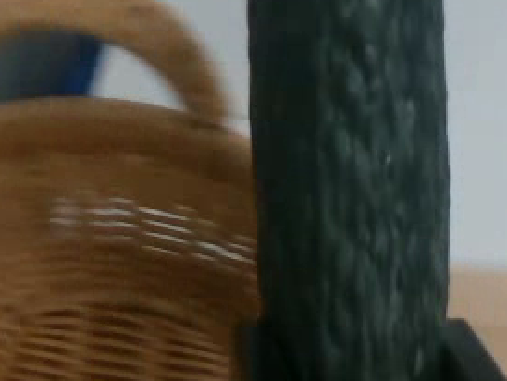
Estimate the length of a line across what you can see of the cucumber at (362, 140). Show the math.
Real size ≈ 2.7 cm
Endpoints: (254, 143), (447, 138)
Size in pixels = √((447 - 254)² + (143 - 138)²) = 193 px
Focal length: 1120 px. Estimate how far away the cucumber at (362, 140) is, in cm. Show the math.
Distance = focal length · real size / size in pixels = 1120 · 2.7 / 193 = 15.7 cm
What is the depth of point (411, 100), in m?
0.15
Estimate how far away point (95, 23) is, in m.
0.34
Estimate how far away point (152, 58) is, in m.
0.34
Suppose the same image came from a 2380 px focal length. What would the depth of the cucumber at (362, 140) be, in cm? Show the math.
Distance = focal length · real size / size in pixels = 2380 · 2.7 / 193 = 33.3 cm
